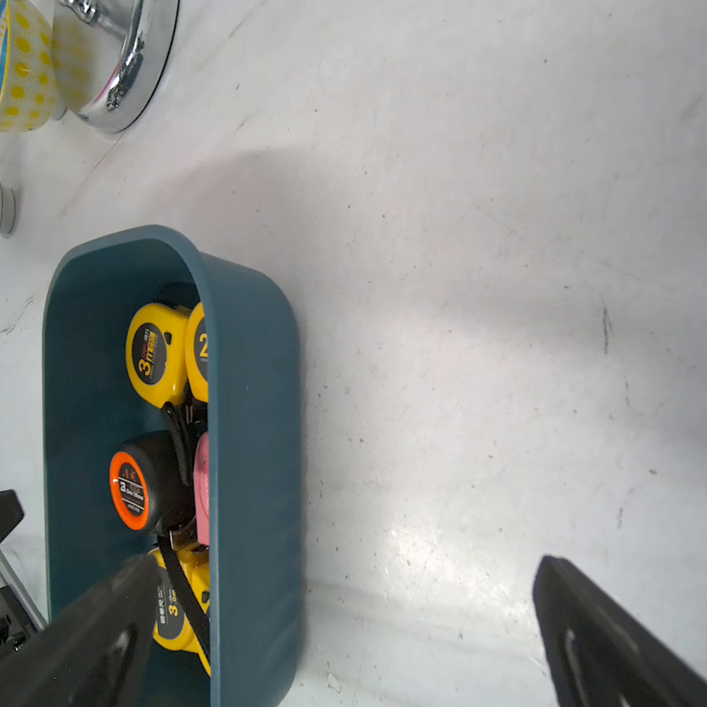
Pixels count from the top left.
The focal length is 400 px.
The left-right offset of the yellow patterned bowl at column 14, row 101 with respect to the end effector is 27.1 cm to the left.
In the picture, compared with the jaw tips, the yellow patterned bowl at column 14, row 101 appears higher.
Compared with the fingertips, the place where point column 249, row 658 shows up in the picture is lower.
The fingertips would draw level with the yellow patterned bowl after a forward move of 30.6 cm.
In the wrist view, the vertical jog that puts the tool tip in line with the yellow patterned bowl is 11.5 cm up.
